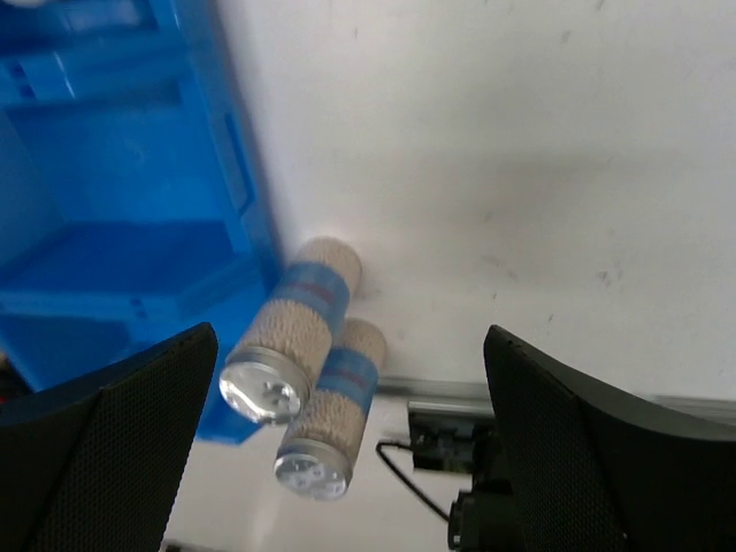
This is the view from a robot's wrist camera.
Using depth, how far is point (599, 510) from point (307, 286)? Measure in cm. 27.0 cm
Using depth, how far is point (150, 221) from point (291, 221)? Measure in cm. 13.8 cm
Using depth, how far is point (85, 27) from point (113, 204)? Measure in cm. 14.7 cm
Depth difference? point (150, 221) vs. point (307, 286). Measure in cm. 8.1 cm
